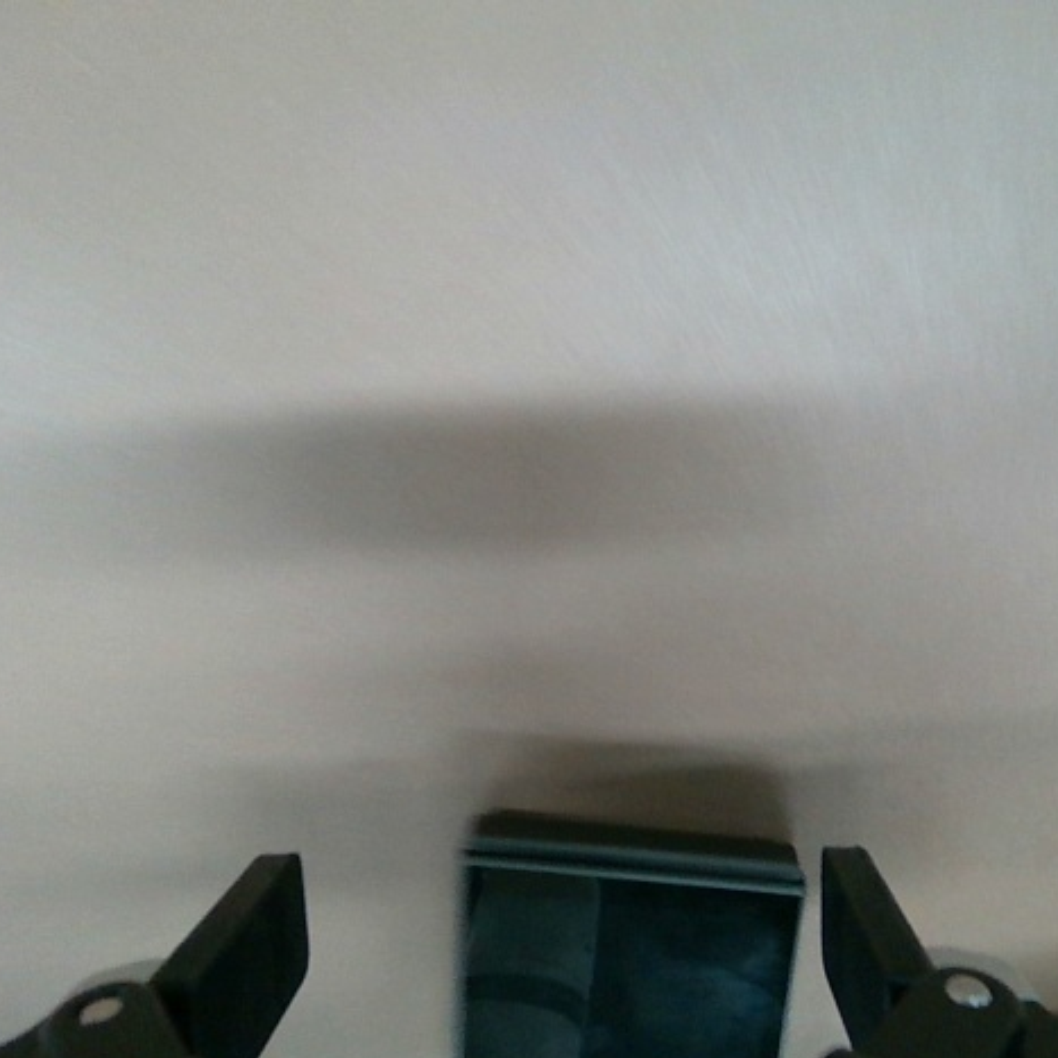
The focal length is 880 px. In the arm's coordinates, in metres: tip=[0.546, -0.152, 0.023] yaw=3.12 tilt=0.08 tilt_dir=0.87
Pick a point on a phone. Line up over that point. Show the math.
Phone: at (628, 952)
Where the gripper would land: (569, 839)
Offset right in the picture ≈ 0.011 m
Offset up in the picture ≈ -0.022 m
Picture right, in the arm's axes = (cos(yaw), sin(yaw)) = (cos(3.12), sin(3.12)) = (-1.000, 0.022)
Picture up, in the arm's axes = (-sin(yaw), cos(yaw)) = (-0.022, -1.000)
Move = offset right × picture right + offset up × picture up = 0.011 × (-1.000, 0.022) + (-0.022) × (-0.022, -1.000) = (-0.011, 0.022) m
Goal = tip + move = (0.546, -0.152) + (-0.011, 0.022) = (0.535, -0.130) m
Distance to move = √((-0.011)² + 0.022²) = 0.025 m
Already lined up (within 0.02 m)? 0.025 ≥ 0.02, so no
